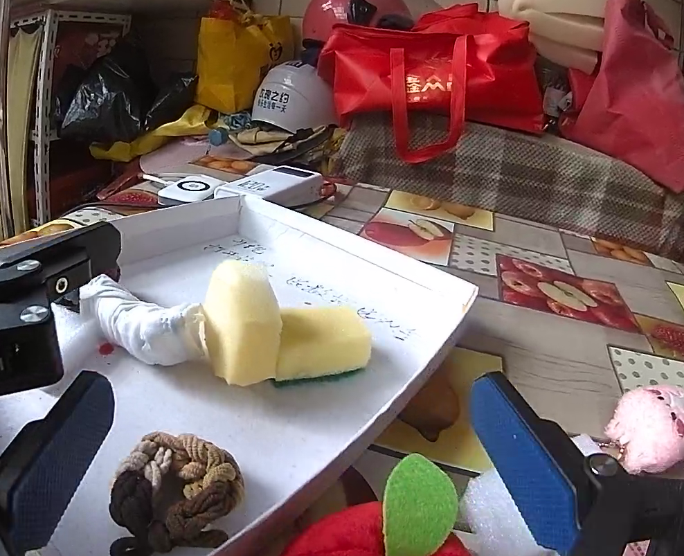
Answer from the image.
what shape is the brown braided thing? It's a ring, roughly round with a hole in the middle.
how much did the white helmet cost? Can't tell from a photo.
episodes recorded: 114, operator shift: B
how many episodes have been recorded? 114 episodes have been recorded.
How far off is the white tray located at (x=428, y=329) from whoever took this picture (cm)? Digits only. 32.0
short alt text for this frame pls Gripper view of a cluttered tabletop
